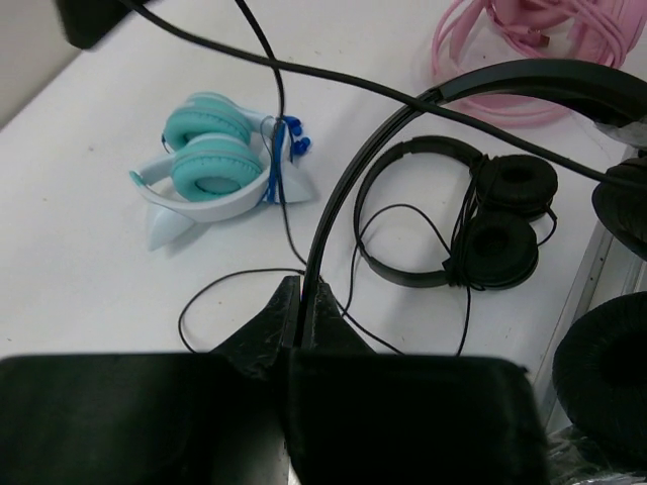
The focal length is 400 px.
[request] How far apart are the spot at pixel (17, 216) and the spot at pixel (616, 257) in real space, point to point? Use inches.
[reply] ~25.3 inches
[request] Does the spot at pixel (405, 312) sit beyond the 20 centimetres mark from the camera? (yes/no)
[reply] yes
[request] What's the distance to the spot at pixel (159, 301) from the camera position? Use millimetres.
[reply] It's about 398 millimetres away.
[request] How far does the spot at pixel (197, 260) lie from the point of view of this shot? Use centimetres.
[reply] Its depth is about 41.1 centimetres.
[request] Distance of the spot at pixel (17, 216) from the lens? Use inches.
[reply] Close to 18.3 inches.
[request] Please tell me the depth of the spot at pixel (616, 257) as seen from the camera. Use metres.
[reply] That's 0.365 metres.
